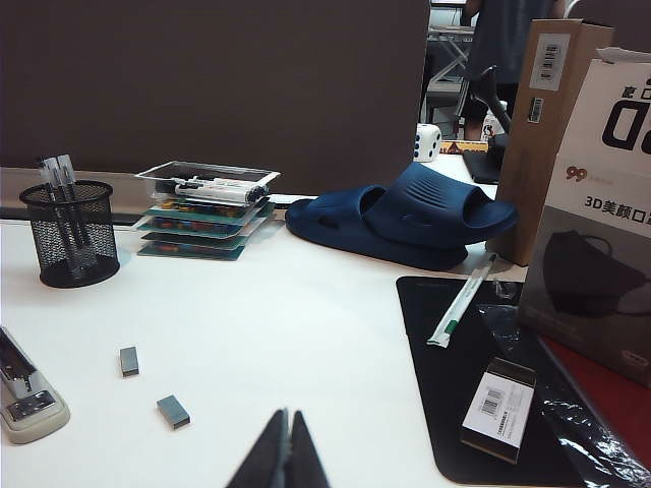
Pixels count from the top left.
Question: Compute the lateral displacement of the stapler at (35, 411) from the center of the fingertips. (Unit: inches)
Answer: Left: 8.0 inches.

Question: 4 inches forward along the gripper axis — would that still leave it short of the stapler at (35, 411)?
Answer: Yes.

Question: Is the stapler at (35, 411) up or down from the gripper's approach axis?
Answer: Down.

